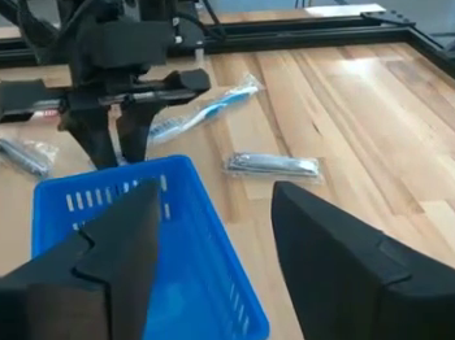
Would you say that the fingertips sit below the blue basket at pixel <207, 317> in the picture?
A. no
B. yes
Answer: A
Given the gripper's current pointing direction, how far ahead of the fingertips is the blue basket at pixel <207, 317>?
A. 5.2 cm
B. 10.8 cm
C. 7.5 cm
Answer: B
